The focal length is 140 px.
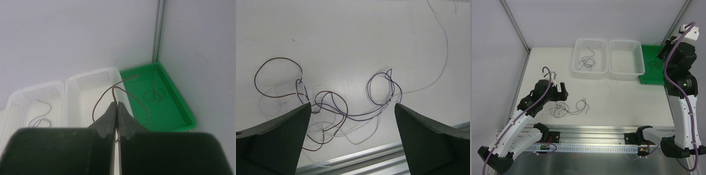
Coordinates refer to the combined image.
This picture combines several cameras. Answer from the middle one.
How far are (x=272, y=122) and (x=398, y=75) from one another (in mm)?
325

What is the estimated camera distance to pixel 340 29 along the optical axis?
0.33 meters

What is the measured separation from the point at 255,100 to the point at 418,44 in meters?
0.41

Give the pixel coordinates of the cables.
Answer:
[342, 109]

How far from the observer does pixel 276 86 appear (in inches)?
11.82

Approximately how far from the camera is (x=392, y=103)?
356 mm

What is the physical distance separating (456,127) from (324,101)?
0.39 m

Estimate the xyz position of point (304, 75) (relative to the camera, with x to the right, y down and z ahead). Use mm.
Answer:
(-94, -33, 312)

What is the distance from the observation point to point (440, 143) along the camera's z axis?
0.228ft

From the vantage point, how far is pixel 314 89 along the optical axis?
316mm

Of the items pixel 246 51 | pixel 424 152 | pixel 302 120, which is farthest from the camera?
pixel 246 51

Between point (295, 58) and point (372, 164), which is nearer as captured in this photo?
point (295, 58)

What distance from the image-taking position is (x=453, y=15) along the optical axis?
394mm

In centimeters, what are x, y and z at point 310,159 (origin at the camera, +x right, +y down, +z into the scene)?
(-8.3, 15.1, 31.6)

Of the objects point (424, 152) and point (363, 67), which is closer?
point (424, 152)

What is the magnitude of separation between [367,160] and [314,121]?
160 mm

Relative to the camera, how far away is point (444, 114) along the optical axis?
39.2cm

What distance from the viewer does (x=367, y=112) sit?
0.34 metres
